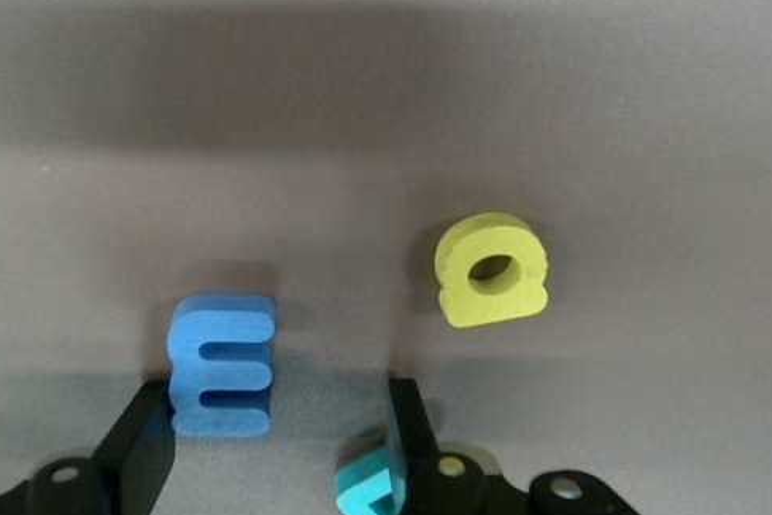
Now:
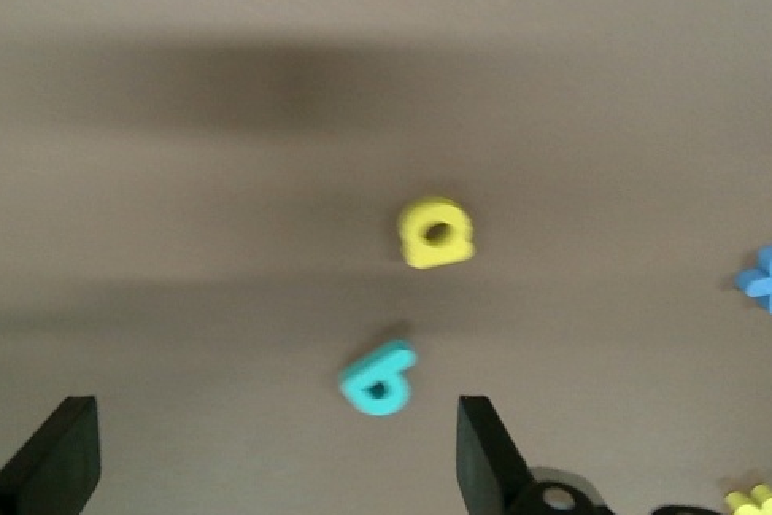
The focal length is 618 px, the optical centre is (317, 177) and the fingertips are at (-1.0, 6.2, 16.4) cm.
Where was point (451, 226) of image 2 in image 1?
[516, 261]
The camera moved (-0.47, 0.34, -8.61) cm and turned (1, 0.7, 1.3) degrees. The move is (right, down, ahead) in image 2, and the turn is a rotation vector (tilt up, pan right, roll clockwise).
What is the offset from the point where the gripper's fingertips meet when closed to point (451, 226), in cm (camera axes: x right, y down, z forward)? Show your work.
In image 1: (516, 261)
Lens distortion: small
Corrected for the turn = (516, 261) rotated by (-1, -0.7, -1.3) degrees = (510, 267)
Disparity in x = 510 - 451 = 59 px
Pixels from centre = 510 - 317 = 193 px
Depth = (focal length * move right - pixels from centre * move ahead) / disparity = (618 * (-0.47) - 193 * (-8.61)) / 59 = (-290.46 - (-1661.73)) / 59 = 1371.27 / 59 = 23.2 cm
Right of the camera = (x - centre x) * depth / focal length = (451 - 317) * 23.2 / 618 = 5.0 cm
Down from the camera = (y - centre y) * depth / focal length = (226 - 177) * 23.2 / 618 = 1.8 cm
Offset = (right, down, depth) - fingertips = (5.0, 1.8, 23.2) - (-1.0, 6.2, 16.4) = (6.0, -4.4, 6.8) cm
Is that point where the fingertips would close? no
